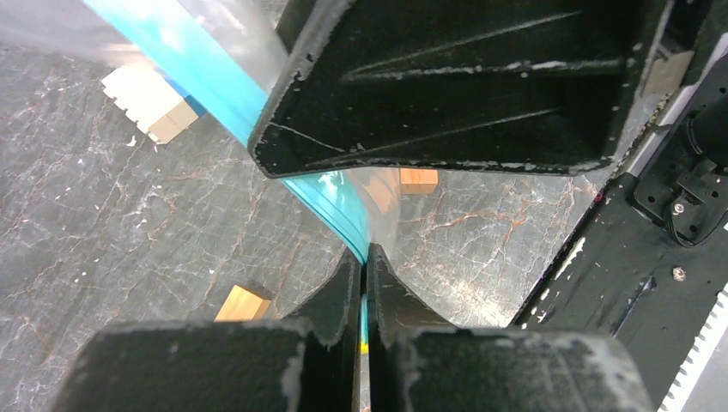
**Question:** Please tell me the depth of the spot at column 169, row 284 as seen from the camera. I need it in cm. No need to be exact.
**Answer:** approx. 30 cm

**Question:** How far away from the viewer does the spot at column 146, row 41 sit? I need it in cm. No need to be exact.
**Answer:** approx. 9 cm

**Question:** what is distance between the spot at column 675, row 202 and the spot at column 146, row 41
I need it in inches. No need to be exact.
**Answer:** approx. 15 in

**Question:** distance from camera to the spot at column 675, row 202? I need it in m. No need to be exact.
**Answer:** approx. 0.31 m

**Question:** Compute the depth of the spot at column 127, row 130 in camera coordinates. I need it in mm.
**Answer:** approx. 333 mm

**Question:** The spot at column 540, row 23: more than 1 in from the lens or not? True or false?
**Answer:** true

